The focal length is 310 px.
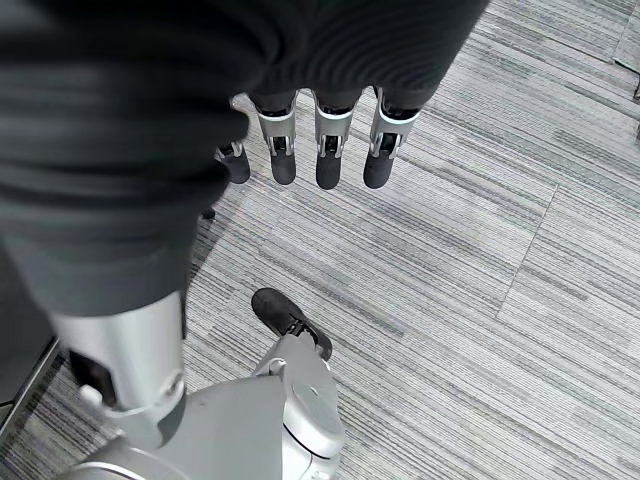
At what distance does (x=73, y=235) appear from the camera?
5.5cm

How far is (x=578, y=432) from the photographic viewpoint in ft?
1.785

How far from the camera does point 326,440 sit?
280 millimetres

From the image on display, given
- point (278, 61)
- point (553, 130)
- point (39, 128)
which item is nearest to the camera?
point (39, 128)

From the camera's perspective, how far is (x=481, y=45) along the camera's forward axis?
0.696 m

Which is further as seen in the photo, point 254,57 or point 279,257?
point 279,257

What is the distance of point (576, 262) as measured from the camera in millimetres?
600

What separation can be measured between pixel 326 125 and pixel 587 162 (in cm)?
74.5

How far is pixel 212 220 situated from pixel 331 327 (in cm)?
32.1

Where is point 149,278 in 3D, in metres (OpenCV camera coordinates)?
(-0.032, 0.005, 0.065)

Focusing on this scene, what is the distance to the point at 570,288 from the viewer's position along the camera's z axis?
1.941 ft

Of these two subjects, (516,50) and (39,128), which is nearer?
(39,128)

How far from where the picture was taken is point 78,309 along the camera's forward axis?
0.206ft

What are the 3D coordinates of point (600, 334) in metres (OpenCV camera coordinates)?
(0.533, 0.145, 0.573)

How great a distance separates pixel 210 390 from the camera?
0.678 ft

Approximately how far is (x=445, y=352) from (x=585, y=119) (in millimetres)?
565

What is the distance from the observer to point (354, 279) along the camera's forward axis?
24.16 inches

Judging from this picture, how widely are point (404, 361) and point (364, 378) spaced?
0.262ft

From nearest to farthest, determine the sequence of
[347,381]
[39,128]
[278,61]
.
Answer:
[39,128] < [278,61] < [347,381]

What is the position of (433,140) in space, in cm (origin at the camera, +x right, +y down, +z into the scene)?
(26.5, -23.7, 66.1)

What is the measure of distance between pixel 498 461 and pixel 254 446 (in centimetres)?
54.6

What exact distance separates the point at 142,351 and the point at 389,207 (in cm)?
61.3
